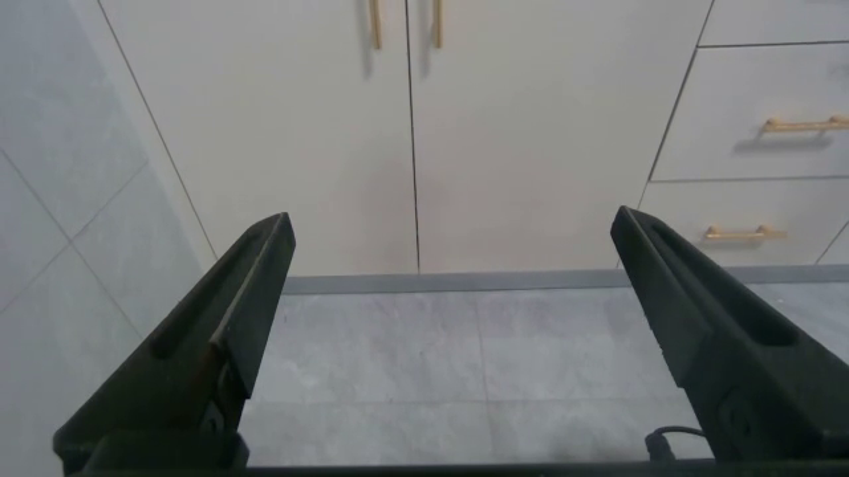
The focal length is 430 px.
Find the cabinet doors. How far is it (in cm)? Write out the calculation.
Pixel: (397, 119)
Opposite edges: (164, 139), (410, 132)
Size in the image = sqrt((410 - 164)^2 + (139 - 132)^2) = 246 px
Physical size: about 38.4 cm
Depth = focal length * physical size / size in the image = 430 * 38.4 / 246 = 67.1 cm
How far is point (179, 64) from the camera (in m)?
0.594
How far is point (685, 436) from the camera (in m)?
0.722
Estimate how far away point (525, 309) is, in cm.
94.2
